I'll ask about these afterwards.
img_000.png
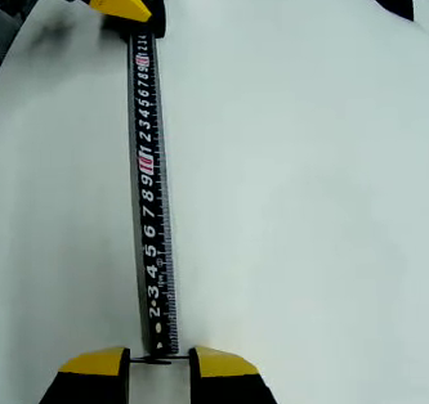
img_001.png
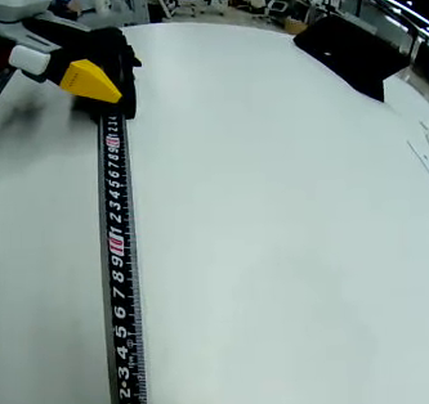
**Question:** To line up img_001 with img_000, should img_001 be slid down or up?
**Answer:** up

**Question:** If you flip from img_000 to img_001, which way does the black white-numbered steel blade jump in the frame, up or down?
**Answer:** down

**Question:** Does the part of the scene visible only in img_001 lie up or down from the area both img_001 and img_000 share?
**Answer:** up

